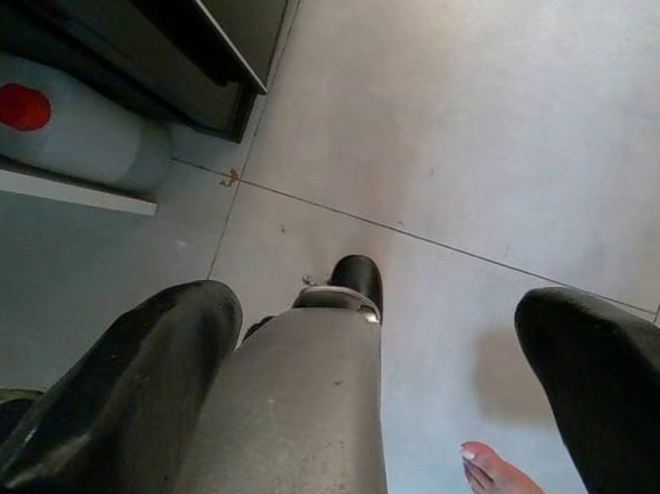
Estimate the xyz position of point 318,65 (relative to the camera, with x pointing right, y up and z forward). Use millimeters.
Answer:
(-16, 244, 621)

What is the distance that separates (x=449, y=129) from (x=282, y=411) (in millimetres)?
543

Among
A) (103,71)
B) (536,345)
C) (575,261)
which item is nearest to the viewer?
(536,345)

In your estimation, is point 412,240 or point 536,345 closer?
point 536,345

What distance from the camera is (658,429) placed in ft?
0.20

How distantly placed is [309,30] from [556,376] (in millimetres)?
626

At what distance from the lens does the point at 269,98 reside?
633mm

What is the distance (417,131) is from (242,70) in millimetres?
236

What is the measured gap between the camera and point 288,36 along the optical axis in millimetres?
627

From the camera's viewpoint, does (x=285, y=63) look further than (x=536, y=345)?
Yes

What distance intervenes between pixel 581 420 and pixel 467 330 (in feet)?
1.81

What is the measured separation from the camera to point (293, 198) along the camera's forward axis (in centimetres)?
63.2

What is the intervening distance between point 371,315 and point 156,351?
10.30 inches

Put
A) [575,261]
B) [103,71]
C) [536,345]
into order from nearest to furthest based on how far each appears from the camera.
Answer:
[536,345], [103,71], [575,261]

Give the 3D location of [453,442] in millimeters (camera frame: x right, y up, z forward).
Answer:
(166, -264, 612)

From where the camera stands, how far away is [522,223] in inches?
23.39

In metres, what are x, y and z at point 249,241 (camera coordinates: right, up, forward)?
(-0.113, 0.006, 0.642)

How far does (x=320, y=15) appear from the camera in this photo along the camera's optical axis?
618 mm

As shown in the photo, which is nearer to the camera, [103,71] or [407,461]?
[103,71]

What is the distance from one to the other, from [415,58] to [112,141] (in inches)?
15.33

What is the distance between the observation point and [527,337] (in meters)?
0.10

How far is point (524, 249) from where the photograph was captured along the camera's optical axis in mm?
595

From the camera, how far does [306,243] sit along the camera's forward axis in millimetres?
631
